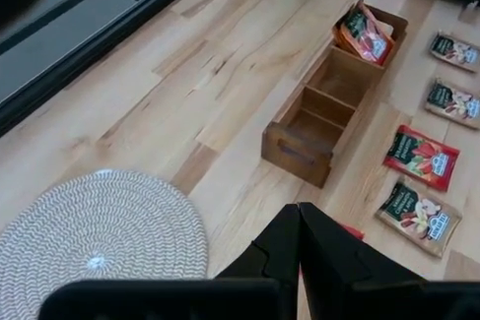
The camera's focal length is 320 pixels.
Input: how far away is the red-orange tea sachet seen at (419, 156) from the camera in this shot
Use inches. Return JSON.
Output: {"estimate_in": 14.7}
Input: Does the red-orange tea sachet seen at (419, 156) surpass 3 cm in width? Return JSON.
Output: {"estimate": true}
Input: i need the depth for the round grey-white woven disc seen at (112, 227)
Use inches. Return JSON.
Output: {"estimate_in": 12.2}
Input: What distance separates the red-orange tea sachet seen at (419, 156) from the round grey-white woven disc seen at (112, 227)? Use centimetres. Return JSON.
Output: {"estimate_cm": 34.1}
